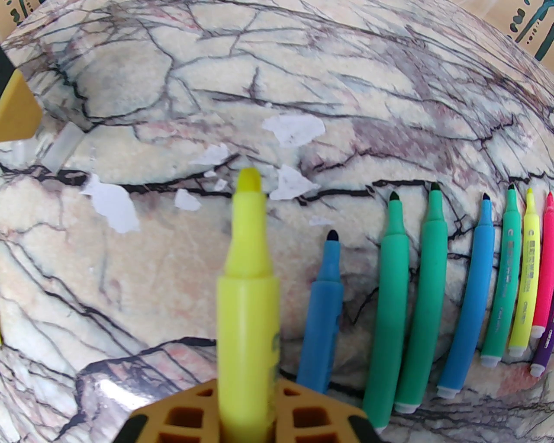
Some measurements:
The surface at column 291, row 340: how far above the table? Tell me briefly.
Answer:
Relative to the table, the height of the surface at column 291, row 340 is 0.0 centimetres.
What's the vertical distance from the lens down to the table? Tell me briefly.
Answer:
The camera is 13.7 centimetres above the table.
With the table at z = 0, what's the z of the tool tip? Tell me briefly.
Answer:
The fingertips are 3.7 centimetres off the table.
